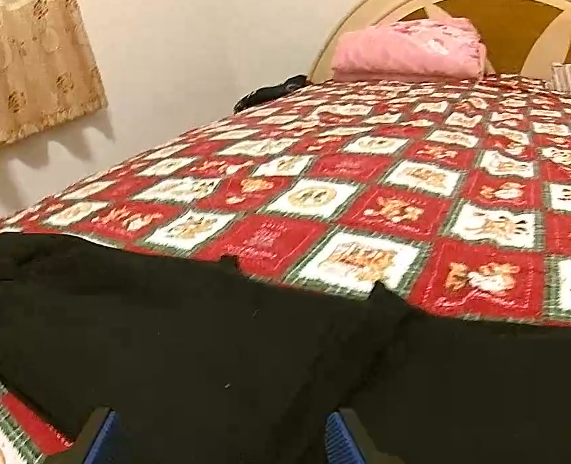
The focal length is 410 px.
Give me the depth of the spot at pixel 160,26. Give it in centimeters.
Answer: 179.2 cm
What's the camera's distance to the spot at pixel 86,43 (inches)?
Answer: 55.7 in
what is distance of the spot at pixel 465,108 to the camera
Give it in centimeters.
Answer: 81.6 cm
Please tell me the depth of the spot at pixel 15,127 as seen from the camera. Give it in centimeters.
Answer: 123.8 cm
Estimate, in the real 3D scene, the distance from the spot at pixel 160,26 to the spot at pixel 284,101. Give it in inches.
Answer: 40.8 in
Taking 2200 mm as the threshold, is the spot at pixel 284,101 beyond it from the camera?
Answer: nope
